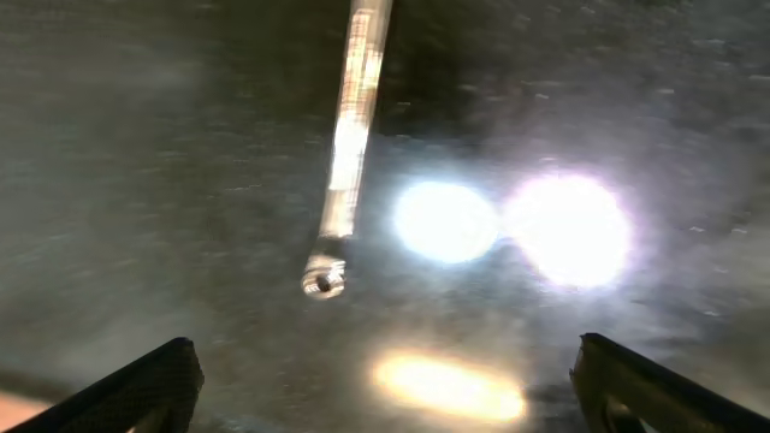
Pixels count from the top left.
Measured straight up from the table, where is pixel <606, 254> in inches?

about 0.0 in

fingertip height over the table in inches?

about 4.2 in

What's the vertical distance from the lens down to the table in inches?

about 7.3 in

